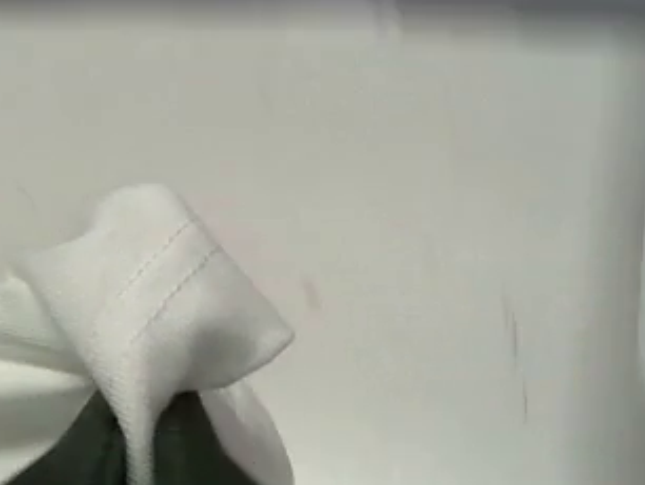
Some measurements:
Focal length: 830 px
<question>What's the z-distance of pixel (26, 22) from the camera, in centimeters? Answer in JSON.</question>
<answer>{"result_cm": 64.3}</answer>
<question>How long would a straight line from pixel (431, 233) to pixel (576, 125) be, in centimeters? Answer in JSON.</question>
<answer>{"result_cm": 12.0}</answer>
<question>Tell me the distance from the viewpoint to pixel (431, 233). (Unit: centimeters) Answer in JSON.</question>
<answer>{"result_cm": 50.7}</answer>
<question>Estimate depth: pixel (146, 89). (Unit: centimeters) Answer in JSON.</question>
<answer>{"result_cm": 59.0}</answer>
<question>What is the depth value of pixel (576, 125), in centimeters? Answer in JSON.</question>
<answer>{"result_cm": 54.7}</answer>
